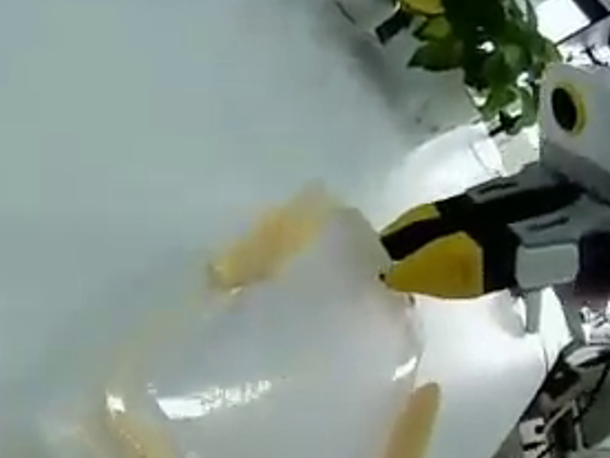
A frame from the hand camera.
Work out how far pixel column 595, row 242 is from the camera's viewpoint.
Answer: The camera is 20.3 cm from pixel column 595, row 242.
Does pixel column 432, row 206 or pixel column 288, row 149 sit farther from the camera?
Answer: Looks like pixel column 288, row 149.
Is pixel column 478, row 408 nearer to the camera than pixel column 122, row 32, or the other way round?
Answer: It's pixel column 122, row 32.
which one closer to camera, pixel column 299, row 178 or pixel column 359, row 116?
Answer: Going with pixel column 299, row 178.
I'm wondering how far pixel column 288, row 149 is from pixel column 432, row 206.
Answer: Somewhere around 15.0 cm.
